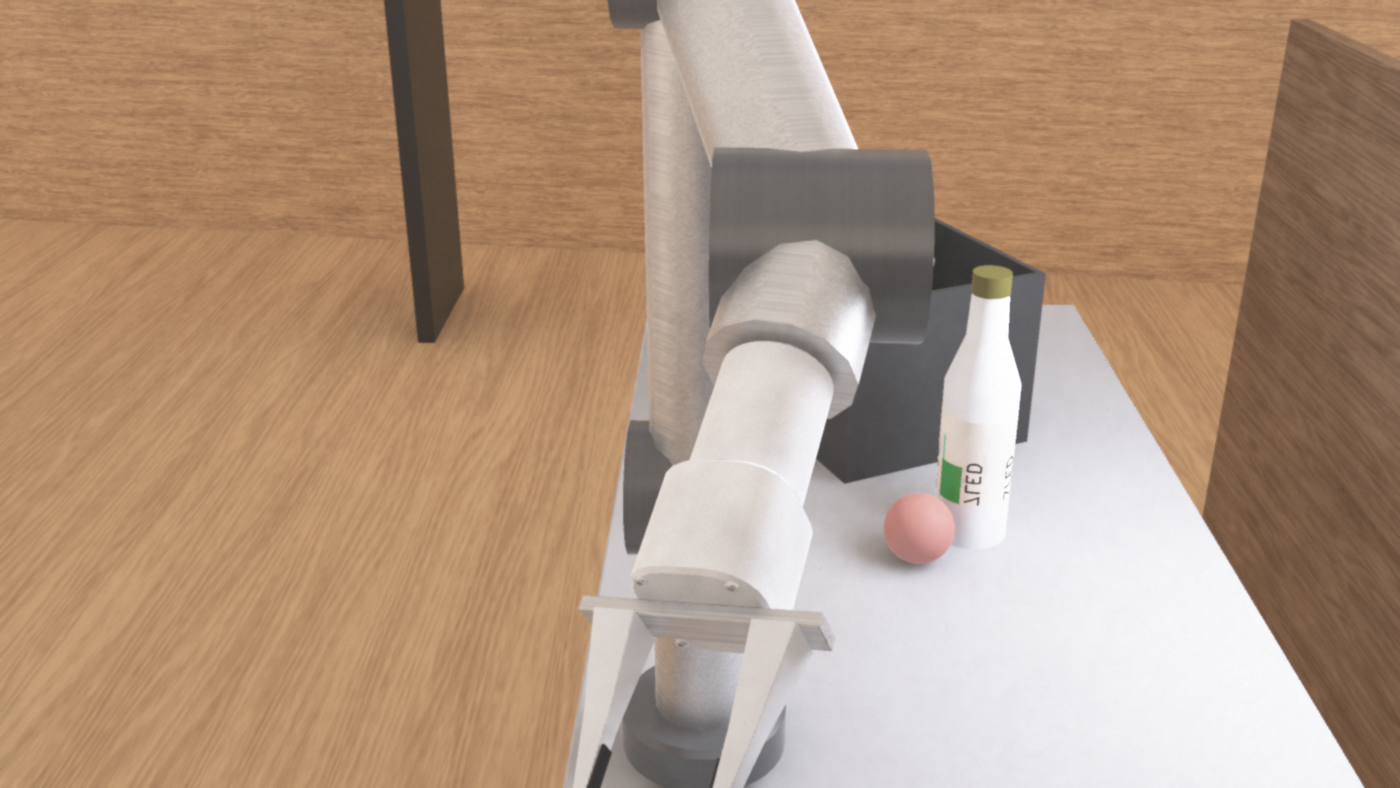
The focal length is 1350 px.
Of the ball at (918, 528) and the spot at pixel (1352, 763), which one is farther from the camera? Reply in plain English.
Of the spot at pixel (1352, 763) and the ball at (918, 528), the one farther from the camera is the spot at pixel (1352, 763).
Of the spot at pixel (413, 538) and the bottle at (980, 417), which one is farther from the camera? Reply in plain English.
Of the bottle at (980, 417) and the spot at pixel (413, 538), the one farther from the camera is the spot at pixel (413, 538).
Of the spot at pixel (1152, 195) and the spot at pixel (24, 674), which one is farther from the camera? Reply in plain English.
Of the spot at pixel (24, 674) and the spot at pixel (1152, 195), the one farther from the camera is the spot at pixel (1152, 195).
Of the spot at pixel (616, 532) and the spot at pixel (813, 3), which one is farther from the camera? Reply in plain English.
Of the spot at pixel (813, 3) and the spot at pixel (616, 532), the one farther from the camera is the spot at pixel (813, 3).
